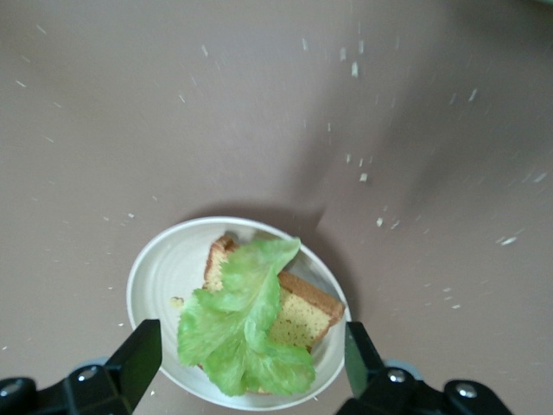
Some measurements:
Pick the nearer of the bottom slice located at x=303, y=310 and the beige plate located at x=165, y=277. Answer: bottom slice
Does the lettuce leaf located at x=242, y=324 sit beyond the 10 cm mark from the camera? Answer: Yes
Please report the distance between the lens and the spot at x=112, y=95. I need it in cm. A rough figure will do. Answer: 27
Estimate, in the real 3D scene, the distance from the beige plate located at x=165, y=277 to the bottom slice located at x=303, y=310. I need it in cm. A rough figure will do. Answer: 13
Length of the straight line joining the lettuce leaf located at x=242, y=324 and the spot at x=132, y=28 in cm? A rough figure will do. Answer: 24
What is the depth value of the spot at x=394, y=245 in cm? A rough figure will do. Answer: 27
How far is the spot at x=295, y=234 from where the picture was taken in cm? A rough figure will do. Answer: 28
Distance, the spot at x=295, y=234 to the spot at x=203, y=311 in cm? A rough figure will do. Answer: 9
